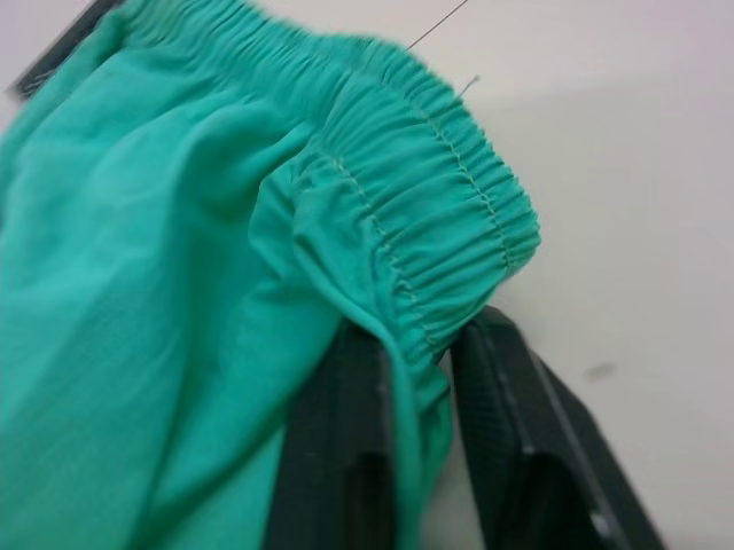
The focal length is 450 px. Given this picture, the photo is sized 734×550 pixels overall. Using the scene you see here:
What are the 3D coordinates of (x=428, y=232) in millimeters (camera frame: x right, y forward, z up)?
(11, 79, 7)

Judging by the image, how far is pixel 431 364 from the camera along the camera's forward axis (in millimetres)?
74

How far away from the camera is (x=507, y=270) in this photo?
0.078 m

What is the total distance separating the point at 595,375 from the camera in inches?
3.76

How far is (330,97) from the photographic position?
0.095m

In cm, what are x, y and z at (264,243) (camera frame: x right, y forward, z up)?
(-2.1, 9.4, 0.6)

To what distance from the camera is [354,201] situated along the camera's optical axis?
83 mm

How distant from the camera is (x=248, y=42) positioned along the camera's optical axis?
109 mm

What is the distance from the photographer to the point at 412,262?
0.078 m

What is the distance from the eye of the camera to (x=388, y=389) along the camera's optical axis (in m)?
0.063

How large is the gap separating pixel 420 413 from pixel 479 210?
0.036 meters

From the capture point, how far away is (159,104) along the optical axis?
11.6cm

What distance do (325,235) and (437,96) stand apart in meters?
0.034

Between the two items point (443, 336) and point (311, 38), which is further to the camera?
point (311, 38)

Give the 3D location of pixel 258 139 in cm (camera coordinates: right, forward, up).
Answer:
(-2.5, 10.2, 3.1)

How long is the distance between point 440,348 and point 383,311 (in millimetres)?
11
